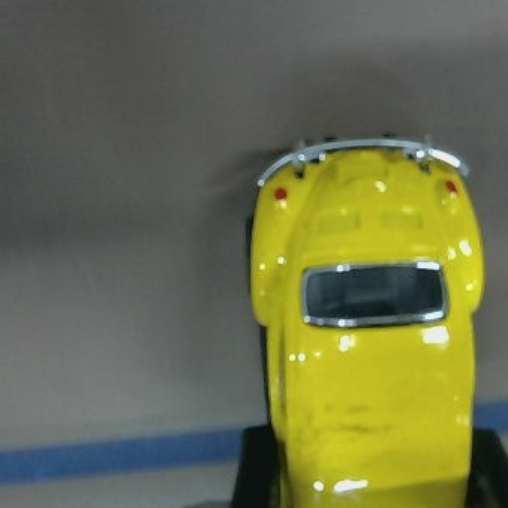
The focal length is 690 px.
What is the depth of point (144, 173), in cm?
14.7
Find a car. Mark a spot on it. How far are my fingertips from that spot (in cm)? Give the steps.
Where the fingertips would meet: at (368, 470), depth ≈ 16.0 cm
Car: at (367, 249), depth ≈ 12.8 cm
Ahead = object depth − fingertip depth = 12.8 − 16.0 = -3.2 cm
Right of the fingertips ≈ -0.3 cm
Down from the fingertips ≈ -5.2 cm
Total distance = √(ahead² + right² + down²) = √((-3.2)² + (-0.3)² + (-5.2)²) = 6.1 cm
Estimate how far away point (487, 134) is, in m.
0.147
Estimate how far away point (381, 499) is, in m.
0.131
